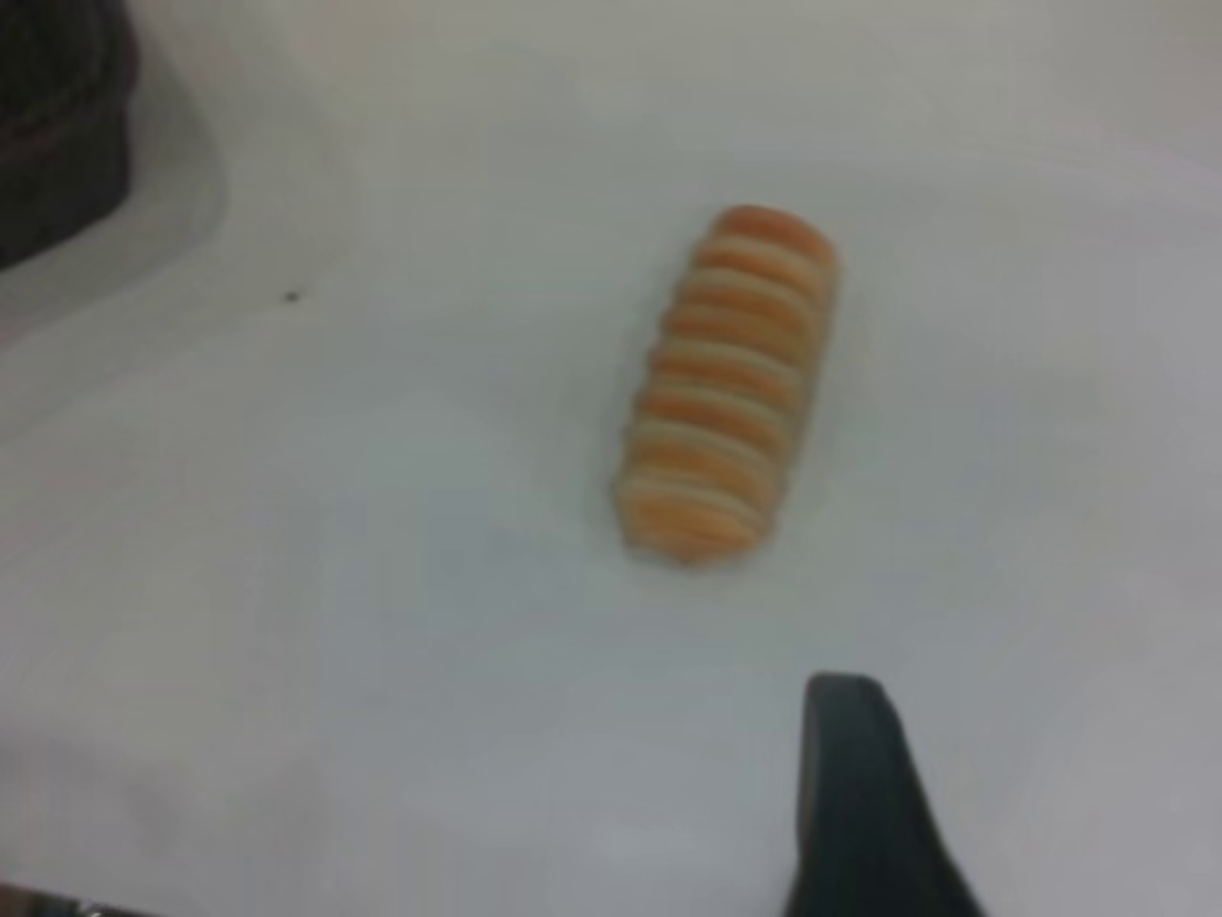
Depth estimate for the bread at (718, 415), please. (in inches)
16.5 inches.

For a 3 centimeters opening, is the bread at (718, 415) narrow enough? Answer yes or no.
No.

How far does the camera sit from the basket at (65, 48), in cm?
48.2 centimeters.

